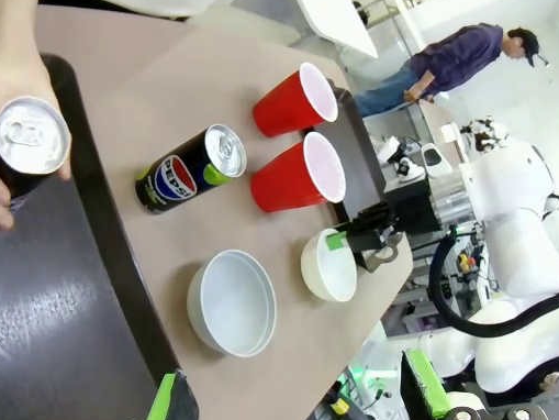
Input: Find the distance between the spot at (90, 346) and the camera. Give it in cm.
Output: Around 30.9 cm
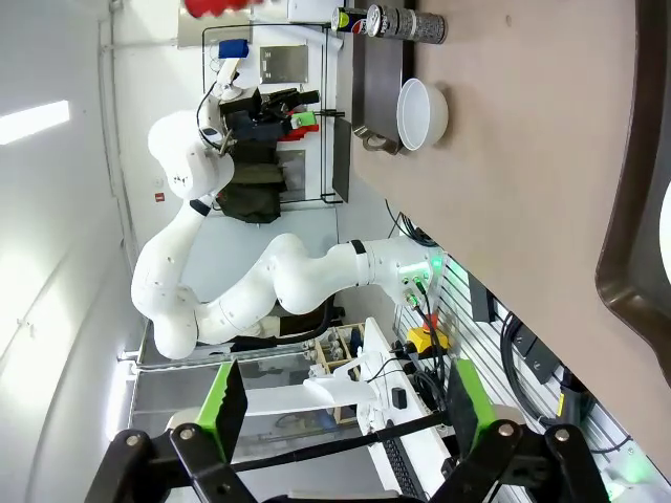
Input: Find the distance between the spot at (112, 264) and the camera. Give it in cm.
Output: Around 348.4 cm
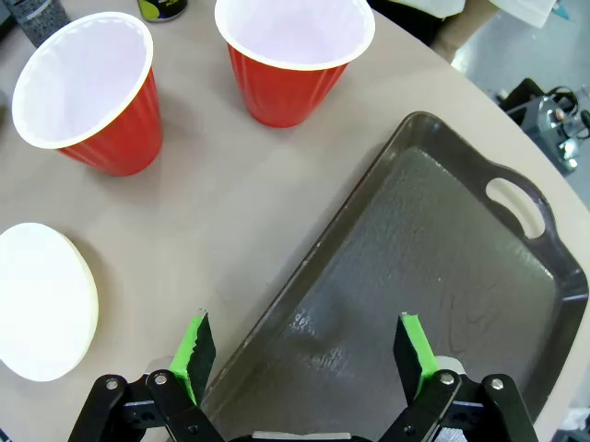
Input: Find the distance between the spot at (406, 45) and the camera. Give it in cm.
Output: Around 30.4 cm
